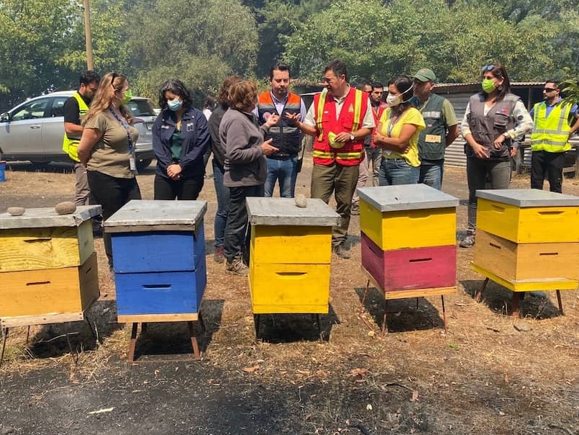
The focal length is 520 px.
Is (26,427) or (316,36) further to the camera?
(316,36)

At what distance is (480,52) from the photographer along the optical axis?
70.8 ft

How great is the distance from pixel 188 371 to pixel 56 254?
1.22m

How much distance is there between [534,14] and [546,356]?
2617 centimetres

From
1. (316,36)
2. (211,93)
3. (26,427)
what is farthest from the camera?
(211,93)

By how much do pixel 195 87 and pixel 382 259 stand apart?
2883 centimetres

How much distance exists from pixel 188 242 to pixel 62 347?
1.52 metres

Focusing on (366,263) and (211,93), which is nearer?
(366,263)

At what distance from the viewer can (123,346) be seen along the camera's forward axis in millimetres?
4042

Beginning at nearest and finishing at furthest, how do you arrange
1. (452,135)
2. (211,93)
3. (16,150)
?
(452,135) < (16,150) < (211,93)

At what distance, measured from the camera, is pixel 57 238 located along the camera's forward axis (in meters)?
3.43

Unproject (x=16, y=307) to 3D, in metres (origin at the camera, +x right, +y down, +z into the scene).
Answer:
(-1.86, 0.61, 3.51)

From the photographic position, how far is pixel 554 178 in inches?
258

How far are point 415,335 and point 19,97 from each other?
33.8 metres

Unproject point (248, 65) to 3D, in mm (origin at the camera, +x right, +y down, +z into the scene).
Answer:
(-2765, -10250, 34456)

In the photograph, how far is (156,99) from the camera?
30857mm

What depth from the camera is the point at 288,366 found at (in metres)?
3.78

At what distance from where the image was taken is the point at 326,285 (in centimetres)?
378

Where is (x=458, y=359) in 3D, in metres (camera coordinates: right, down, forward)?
(1.25, 1.04, 3.89)

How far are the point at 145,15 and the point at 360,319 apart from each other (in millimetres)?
34186

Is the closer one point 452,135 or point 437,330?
point 437,330

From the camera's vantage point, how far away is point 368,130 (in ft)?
17.7

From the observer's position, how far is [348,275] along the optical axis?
567 cm
